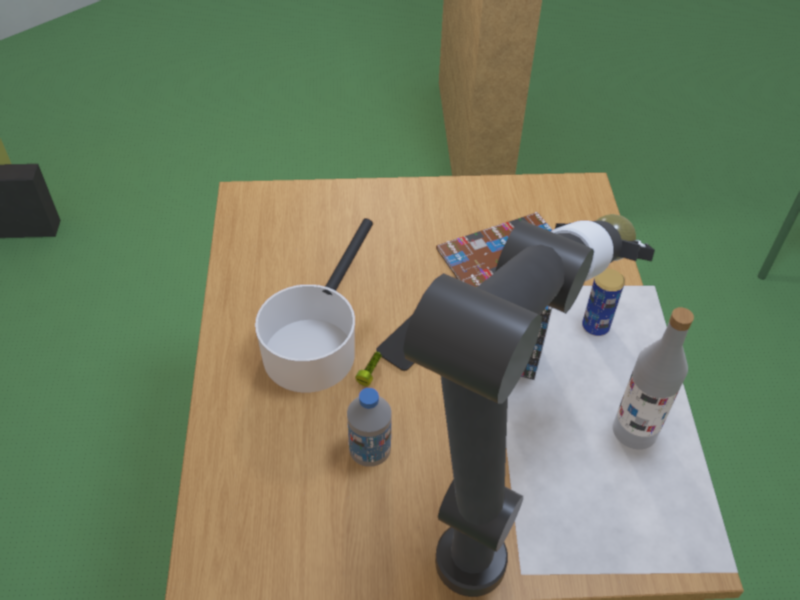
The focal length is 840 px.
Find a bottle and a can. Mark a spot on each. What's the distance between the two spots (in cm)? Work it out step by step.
Bottle: at (369, 428), depth ≈ 128.7 cm
Can: at (603, 302), depth ≈ 147.9 cm
Difference across the image ≈ 44.9 cm
Depth difference = 147.9 - 128.7 = 19.2 cm
Total distance = √(difference across the image² + depth difference²) = √(44.9² + 19.2²) = 48.8 cm
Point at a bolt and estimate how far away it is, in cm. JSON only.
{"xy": [366, 373], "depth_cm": 145.4}
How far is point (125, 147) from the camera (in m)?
3.212
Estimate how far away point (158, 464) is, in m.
2.315
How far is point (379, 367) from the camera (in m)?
1.500
